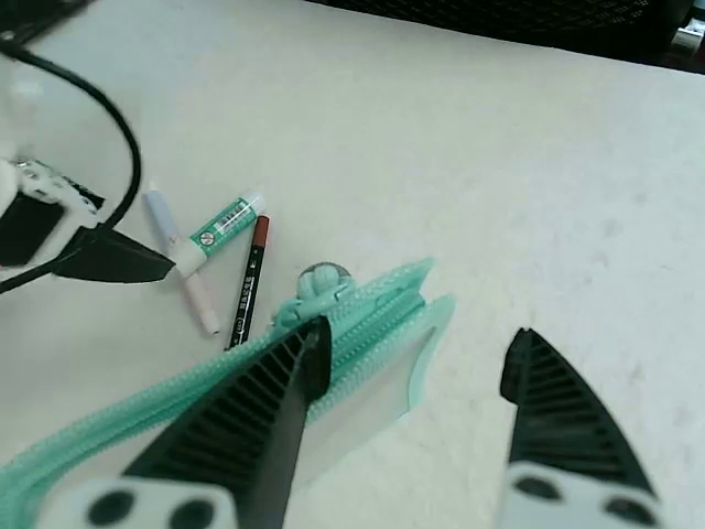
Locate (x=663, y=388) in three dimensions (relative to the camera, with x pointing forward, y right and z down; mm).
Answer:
(286, 172, 71)

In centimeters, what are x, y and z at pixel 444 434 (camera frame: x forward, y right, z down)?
(28.5, 4.6, 9.7)

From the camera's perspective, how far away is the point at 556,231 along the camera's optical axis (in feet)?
1.029

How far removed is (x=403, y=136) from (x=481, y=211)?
0.243 feet

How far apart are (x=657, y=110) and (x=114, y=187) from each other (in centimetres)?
36.9

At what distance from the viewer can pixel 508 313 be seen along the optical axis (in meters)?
0.301

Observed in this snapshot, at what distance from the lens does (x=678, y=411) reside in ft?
0.927

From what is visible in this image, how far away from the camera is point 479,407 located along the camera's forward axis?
0.945ft

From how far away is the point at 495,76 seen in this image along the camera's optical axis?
34.5cm

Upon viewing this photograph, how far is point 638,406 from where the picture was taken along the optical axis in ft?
0.930

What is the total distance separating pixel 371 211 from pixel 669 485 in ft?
0.761

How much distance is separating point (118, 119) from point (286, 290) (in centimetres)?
17.6

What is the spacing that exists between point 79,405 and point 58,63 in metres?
0.249

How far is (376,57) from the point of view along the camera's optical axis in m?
0.353

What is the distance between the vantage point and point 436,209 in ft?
1.057

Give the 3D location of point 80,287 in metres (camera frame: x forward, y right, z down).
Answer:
(0.322, -0.183, 0.014)

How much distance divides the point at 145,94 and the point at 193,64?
0.131 ft

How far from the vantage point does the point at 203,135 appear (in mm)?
345
